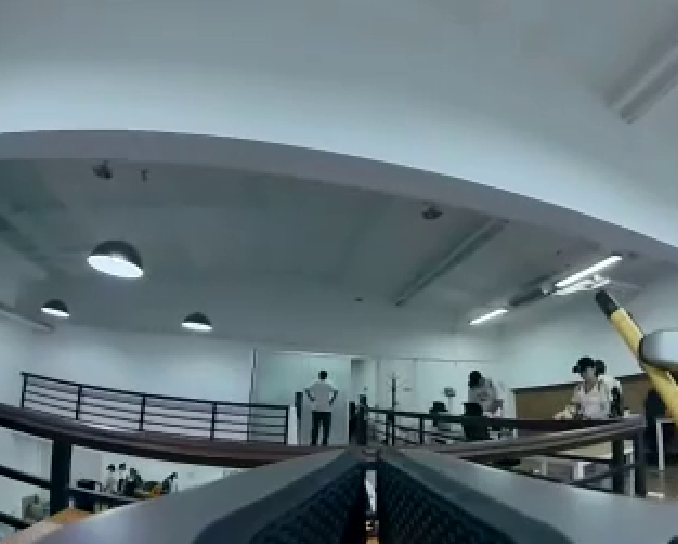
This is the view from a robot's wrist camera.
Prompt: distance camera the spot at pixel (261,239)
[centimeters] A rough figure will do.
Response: It's 510 cm away.

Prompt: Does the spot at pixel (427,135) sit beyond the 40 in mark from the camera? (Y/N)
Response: Y

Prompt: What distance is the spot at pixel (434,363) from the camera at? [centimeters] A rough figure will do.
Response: Roughly 634 cm from the viewpoint.

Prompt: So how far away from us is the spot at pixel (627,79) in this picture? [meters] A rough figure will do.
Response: 2.17 m from the camera.

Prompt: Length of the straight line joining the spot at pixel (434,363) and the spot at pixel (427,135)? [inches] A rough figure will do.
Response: They're about 222 in apart.

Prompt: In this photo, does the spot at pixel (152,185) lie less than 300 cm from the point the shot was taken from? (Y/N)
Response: N

